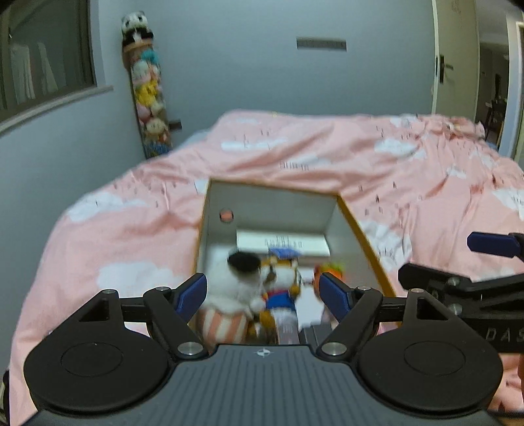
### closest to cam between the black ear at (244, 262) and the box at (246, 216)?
black ear

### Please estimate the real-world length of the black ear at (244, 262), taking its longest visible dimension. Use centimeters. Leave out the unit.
3.7

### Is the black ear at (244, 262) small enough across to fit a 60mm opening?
yep

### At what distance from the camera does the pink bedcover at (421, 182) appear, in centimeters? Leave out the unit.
57.6

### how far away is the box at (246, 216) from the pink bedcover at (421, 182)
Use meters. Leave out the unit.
0.508

